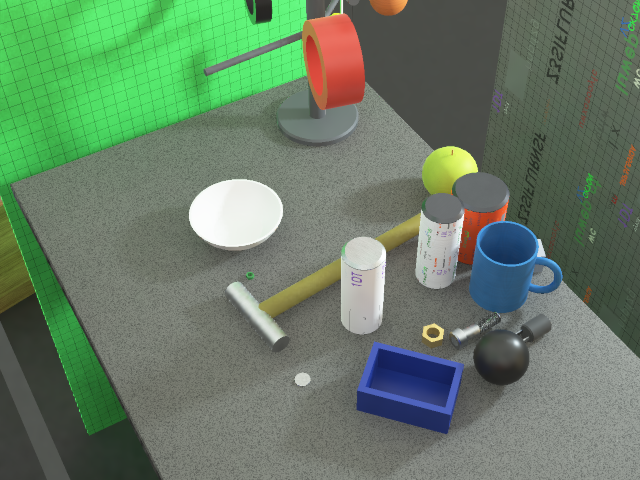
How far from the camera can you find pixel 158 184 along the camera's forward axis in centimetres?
139.6

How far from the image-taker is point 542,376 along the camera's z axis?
3.804 feet

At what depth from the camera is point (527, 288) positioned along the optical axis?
121.3 cm

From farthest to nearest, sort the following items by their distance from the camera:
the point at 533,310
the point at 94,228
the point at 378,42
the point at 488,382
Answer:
1. the point at 378,42
2. the point at 94,228
3. the point at 533,310
4. the point at 488,382

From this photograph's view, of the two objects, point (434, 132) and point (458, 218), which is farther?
point (434, 132)

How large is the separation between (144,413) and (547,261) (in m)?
0.526

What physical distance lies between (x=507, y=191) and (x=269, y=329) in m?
0.354

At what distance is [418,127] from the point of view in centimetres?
276.4

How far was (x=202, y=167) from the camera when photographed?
4.657ft

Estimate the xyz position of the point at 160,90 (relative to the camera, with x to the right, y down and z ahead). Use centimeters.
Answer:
(-26.3, -24.7, 156.3)

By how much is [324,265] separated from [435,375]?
23.3 cm

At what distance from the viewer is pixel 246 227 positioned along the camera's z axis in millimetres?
1329

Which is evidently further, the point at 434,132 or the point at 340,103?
the point at 434,132

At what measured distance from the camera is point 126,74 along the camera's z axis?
1.507 metres

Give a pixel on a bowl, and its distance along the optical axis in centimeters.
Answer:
(236, 214), 134.7 centimeters

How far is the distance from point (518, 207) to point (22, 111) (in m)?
1.010

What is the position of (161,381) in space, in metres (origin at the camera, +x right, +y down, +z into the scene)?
(-0.194, 0.173, 1.161)

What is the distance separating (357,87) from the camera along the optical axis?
45.58 inches
